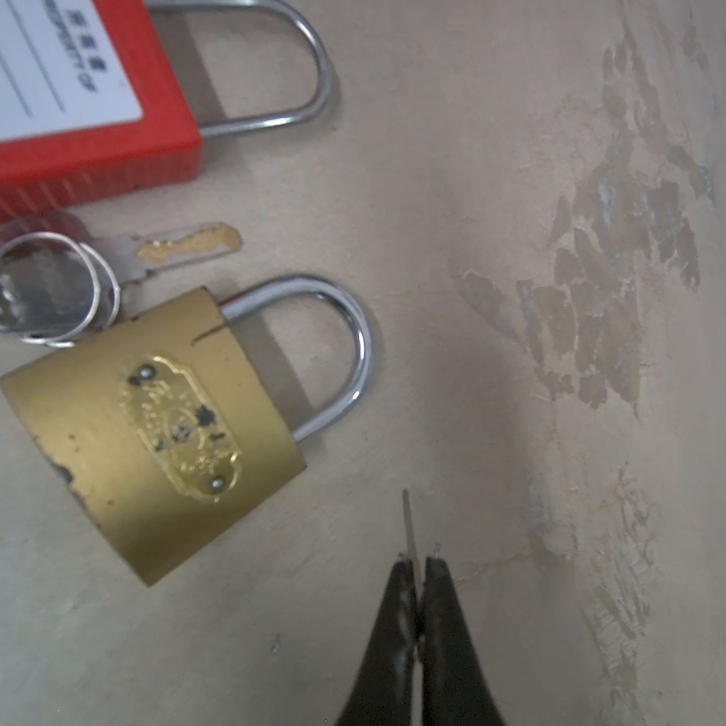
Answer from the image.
Suppose the brass padlock located at (148, 414) gets towed away from the red padlock located at (27, 104). Which side of the brass padlock located at (148, 414) is at the back, left or right?
Left
If the picture were rotated 90 degrees to the left, would the brass padlock located at (148, 414) sit above or below the red padlock located at (27, 104)?
Above
